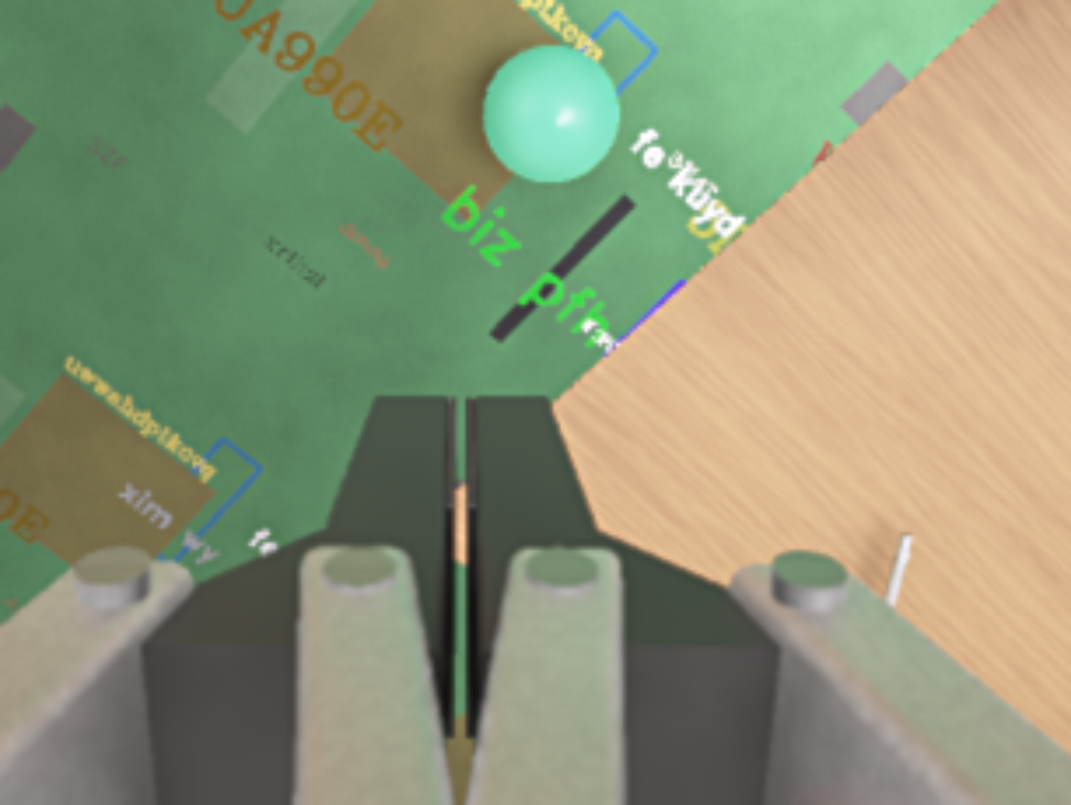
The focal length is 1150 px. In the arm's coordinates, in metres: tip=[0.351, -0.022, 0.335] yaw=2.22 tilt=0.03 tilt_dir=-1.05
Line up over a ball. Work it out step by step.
Ball: at (551, 113)
Going straight down, the gripper lands at: (489, 102)
Error right in the picture ≈ 0.017 m
Error up in the picture ≈ 0.000 m
Picture right, in the arm's axes = (cos(yaw), sin(yaw)) = (cos(2.22), sin(2.22)) = (-0.605, 0.797)
Picture up, in the arm's axes = (-sin(yaw), cos(yaw)) = (-0.797, -0.605)
Move = error right × picture right + error up × picture up = 0.017 × (-0.605, 0.797) + 0.000 × (-0.797, -0.605) = (-0.010, 0.014) m
New position = tip + move = (0.351, -0.022) + (-0.010, 0.014) = (0.341, -0.008) m
Distance to move = √((-0.010)² + 0.014²) = 0.017 m
Lined up already (within 0.02 m)? 0.017 < 0.02, so yes
